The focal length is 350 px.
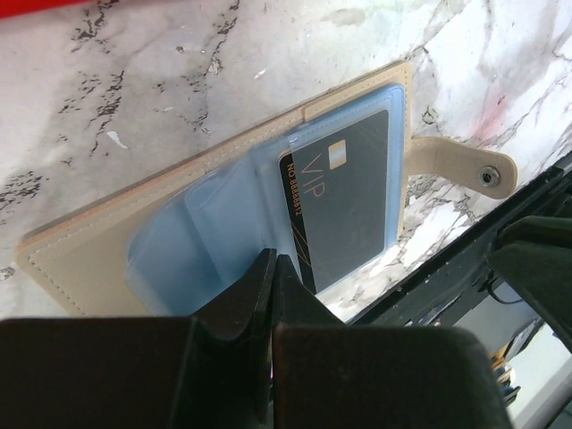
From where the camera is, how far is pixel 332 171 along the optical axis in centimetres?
14.5

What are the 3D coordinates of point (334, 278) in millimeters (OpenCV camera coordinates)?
(25, 32, 188)

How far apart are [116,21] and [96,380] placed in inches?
3.50

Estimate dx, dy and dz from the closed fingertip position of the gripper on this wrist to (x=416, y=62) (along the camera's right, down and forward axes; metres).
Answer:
(0.064, -0.089, 0.006)

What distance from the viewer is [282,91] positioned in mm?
124

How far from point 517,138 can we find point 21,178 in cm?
29.0

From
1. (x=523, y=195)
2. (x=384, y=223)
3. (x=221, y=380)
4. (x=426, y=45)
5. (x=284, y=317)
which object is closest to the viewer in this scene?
(x=221, y=380)

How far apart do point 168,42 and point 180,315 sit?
100mm

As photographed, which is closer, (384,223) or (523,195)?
(384,223)

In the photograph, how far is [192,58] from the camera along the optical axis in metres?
0.101

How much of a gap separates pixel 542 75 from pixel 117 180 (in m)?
0.264

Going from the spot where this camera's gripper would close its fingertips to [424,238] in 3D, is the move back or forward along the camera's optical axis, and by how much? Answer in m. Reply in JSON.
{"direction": "forward", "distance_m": 0.095}

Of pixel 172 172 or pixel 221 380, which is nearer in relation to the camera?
pixel 221 380

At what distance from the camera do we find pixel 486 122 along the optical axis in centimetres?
21.6

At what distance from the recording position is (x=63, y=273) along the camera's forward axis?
0.354 feet

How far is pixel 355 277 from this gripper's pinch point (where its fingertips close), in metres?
0.084

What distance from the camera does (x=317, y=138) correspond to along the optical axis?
134 mm

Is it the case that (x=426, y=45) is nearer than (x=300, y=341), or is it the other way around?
(x=300, y=341)

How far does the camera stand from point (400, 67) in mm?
149

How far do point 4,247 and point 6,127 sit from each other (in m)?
0.034

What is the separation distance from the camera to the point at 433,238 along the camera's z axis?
25.2 centimetres

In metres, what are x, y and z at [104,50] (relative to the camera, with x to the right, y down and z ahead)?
(-0.047, -0.043, 0.088)

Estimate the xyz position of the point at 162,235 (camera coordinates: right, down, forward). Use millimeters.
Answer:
(-43, 6, 120)

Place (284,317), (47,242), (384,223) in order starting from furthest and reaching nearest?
(384,223), (47,242), (284,317)

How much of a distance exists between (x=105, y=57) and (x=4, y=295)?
0.076m

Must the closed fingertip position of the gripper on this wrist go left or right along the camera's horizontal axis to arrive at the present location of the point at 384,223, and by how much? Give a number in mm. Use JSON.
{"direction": "right", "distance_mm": 58}

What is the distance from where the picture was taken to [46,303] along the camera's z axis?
0.112 m
